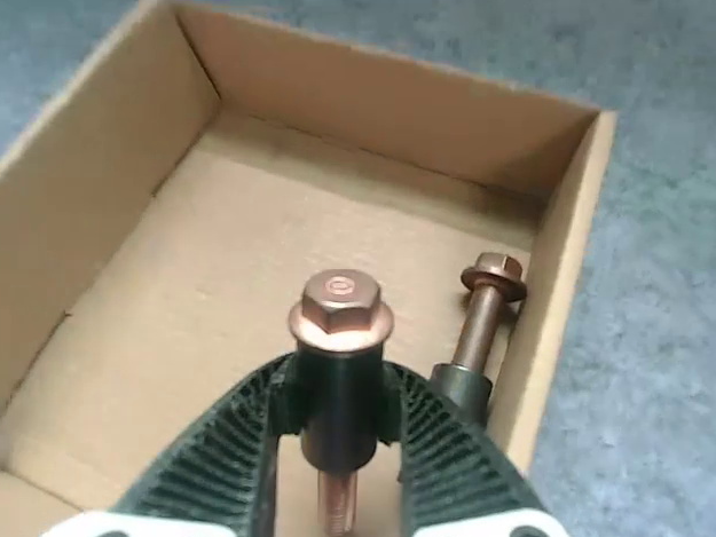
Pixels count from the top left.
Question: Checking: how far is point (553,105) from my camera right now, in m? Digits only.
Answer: 0.157

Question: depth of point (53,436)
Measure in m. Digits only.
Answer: 0.168

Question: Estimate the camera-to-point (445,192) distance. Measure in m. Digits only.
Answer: 0.198

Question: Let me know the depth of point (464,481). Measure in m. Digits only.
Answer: 0.084

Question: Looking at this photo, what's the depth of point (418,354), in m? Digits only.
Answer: 0.171

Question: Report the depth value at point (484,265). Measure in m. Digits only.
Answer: 0.166

